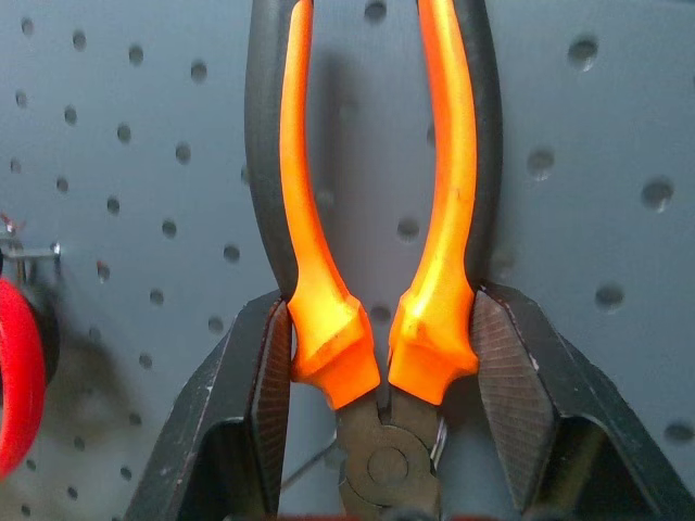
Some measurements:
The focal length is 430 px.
distant one of the surface at (479, 286), the surface at (196, 211)	the surface at (196, 211)
the surface at (553, 89) distance from lens	0.095 metres
direct distance the surface at (553, 89)–the surface at (138, 45)	0.114 metres
the surface at (137, 219) distance from lens	0.136 metres
